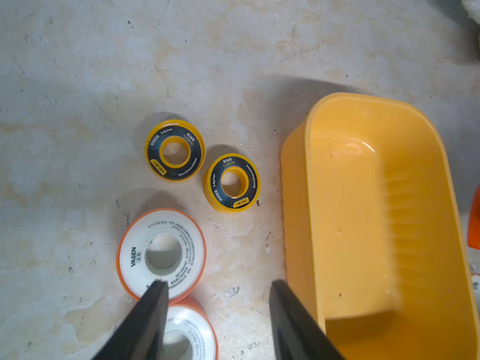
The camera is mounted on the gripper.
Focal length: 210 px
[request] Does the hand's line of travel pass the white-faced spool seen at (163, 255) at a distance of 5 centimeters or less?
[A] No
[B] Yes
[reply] A
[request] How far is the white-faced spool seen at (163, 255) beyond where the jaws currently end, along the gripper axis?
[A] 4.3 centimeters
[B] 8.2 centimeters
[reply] B
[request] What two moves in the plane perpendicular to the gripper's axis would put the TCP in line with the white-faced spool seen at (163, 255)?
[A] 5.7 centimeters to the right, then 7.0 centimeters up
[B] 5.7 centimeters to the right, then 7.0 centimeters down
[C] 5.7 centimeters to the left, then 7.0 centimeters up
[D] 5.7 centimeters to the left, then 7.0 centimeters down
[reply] D
